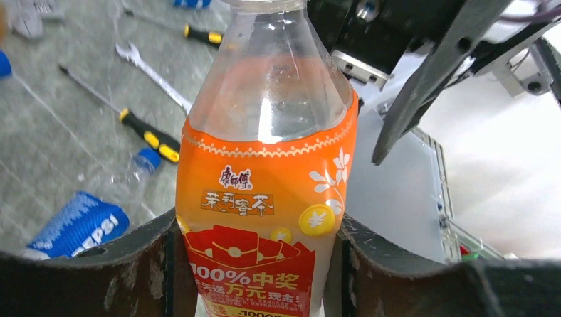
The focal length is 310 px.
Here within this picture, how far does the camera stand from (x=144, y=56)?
0.480 metres

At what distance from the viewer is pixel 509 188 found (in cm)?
132.8

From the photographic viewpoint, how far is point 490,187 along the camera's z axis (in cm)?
133.8

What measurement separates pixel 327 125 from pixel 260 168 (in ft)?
0.079

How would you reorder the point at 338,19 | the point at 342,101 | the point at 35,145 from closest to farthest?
the point at 342,101, the point at 338,19, the point at 35,145

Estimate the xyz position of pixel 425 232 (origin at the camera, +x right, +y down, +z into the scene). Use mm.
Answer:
(344, 177, 729)

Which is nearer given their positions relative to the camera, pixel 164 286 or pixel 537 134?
pixel 164 286

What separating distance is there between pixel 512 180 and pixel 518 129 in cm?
35.3

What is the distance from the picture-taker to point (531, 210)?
1.438 m

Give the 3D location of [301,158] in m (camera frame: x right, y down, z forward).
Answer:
(0.006, 0.000, 0.090)

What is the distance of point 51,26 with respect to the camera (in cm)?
41.2

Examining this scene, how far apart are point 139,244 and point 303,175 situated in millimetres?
49

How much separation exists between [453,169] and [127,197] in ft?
4.019

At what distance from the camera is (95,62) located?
427 millimetres

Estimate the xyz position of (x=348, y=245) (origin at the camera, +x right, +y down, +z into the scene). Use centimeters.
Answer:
(1.9, 2.4, 8.4)

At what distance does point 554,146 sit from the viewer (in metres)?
1.088

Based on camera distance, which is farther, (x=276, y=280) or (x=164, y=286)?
(x=276, y=280)

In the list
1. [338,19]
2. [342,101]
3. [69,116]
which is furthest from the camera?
[69,116]

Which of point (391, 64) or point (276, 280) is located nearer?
point (276, 280)

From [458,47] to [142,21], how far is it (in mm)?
500

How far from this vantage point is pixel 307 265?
101 millimetres

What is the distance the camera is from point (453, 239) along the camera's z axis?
2.535 ft

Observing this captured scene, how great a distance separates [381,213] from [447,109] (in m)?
0.476
